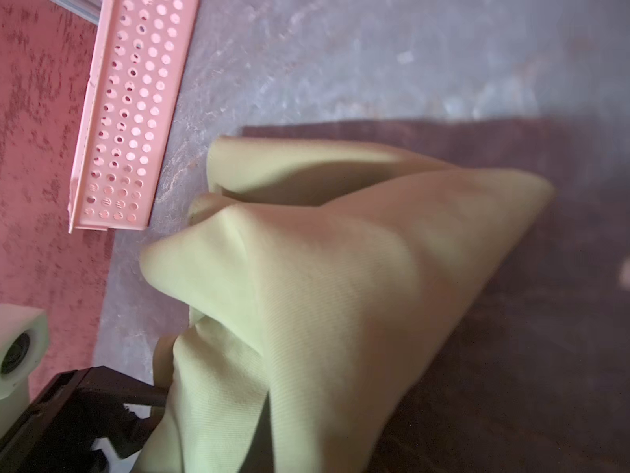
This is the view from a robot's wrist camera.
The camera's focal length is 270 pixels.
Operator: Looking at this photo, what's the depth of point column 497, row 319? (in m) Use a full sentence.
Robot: The distance between the lens and point column 497, row 319 is 0.085 m.
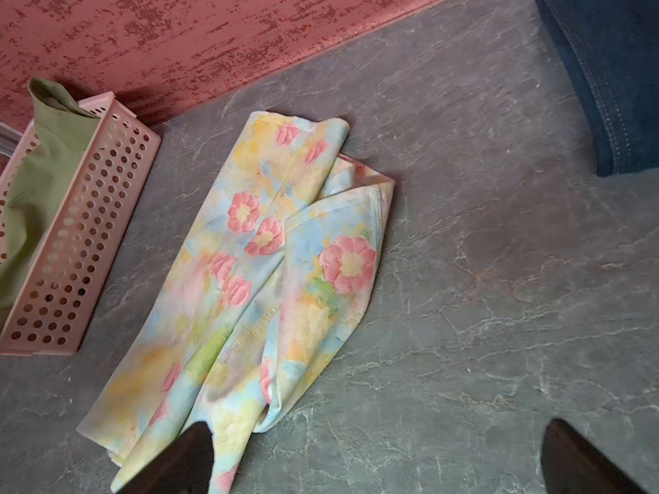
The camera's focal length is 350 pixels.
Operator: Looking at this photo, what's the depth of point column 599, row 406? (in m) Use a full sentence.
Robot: The distance between the lens and point column 599, row 406 is 0.193 m.
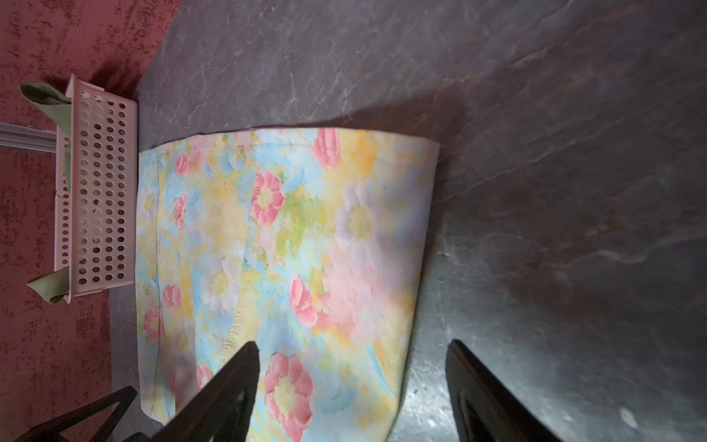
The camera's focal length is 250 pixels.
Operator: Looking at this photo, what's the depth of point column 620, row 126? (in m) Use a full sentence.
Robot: The distance between the lens and point column 620, row 126 is 0.092 m.
